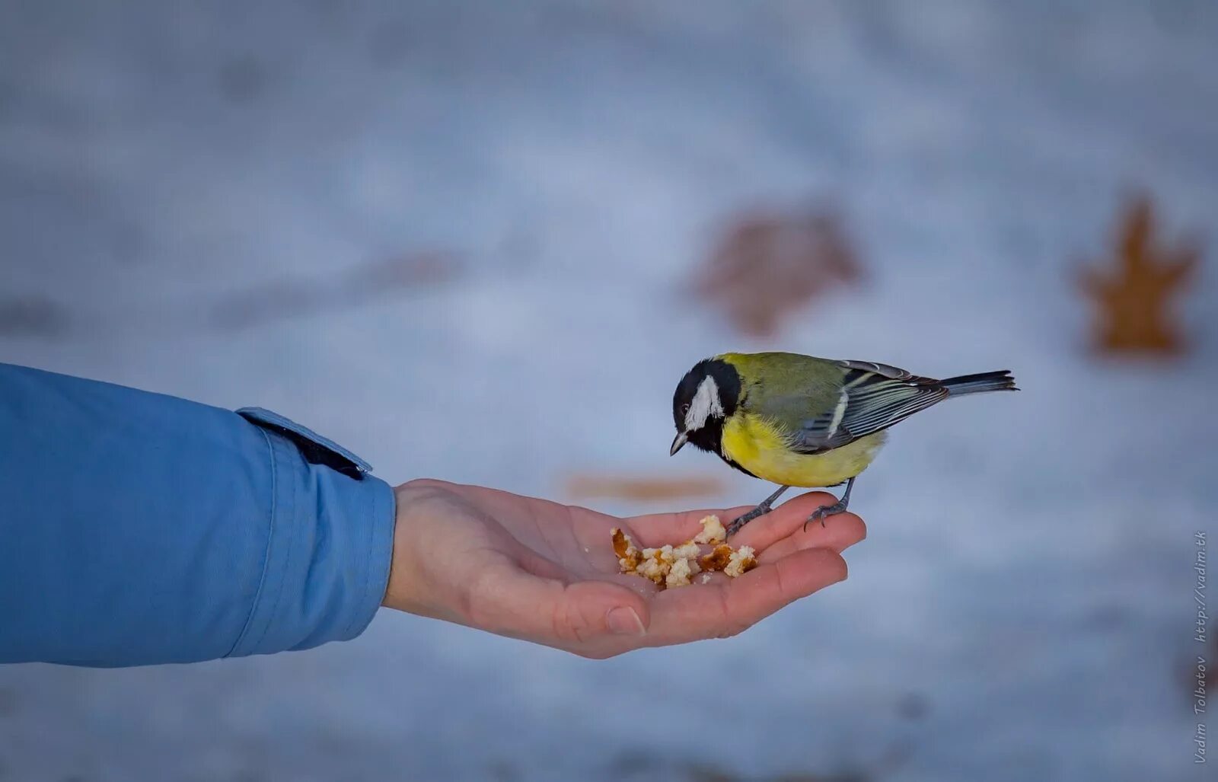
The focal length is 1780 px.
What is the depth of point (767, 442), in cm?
65.6
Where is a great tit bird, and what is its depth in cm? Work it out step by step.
Pixel: (805, 416)
Edge pixels: (679, 426), (1017, 390)
Size in pixels = √((1017 − 679)² + (426 − 390)²) = 340 px
Real size ≈ 12.8 cm
Distance from the camera = focal length × real size ÷ size in pixels = 1780 × 12.8 ÷ 340 = 67.0 cm
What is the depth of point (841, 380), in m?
0.69
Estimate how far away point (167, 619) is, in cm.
53.3
